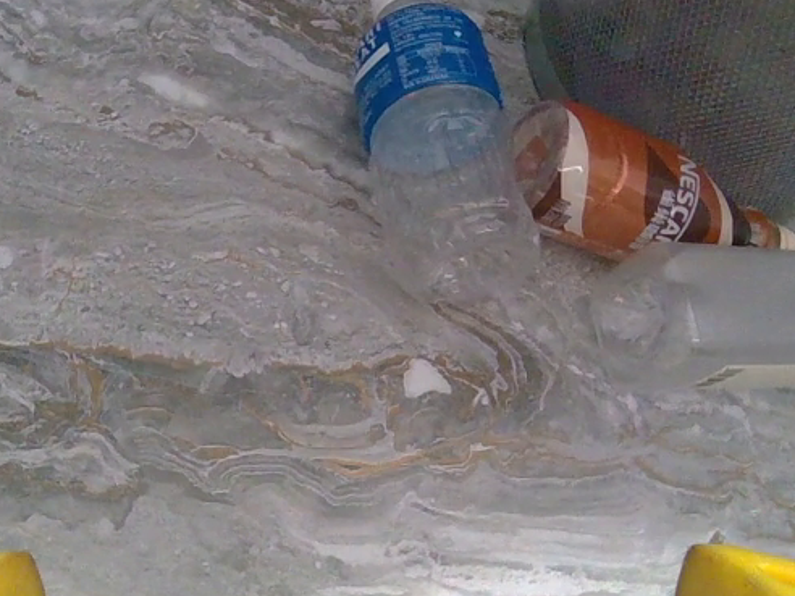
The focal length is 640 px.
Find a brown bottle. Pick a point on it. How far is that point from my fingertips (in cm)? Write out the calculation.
Where the fingertips would meet: pixel (356, 585), depth ≈ 9.3 cm
Brown bottle: pixel (614, 184), depth ≈ 27.3 cm
Forward = object depth - fingertip depth = 27.3 - 9.3 = 18.0 cm
Right of the fingertips ≈ 11.4 cm
Down from the fingertips ≈ -10.5 cm
Distance = √(forward² + right² + down²) = √(18.0² + 11.4² + (-10.5)²) = 23.8 cm
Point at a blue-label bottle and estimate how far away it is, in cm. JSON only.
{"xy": [429, 94], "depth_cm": 26.1}
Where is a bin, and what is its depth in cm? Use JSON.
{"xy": [711, 55], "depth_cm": 28.4}
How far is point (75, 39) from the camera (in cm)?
29.5
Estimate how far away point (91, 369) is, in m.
0.24
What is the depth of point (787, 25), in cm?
25.8
